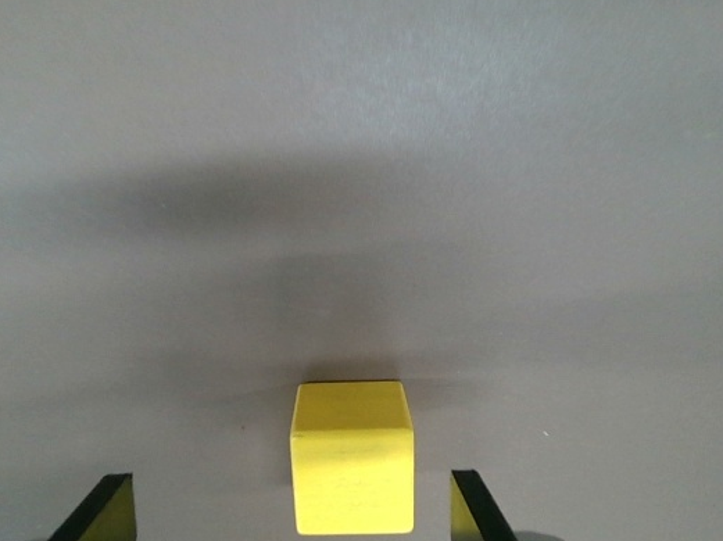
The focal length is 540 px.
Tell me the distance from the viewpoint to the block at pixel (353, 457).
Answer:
approx. 21.8 cm
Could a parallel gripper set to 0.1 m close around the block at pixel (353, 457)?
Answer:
yes
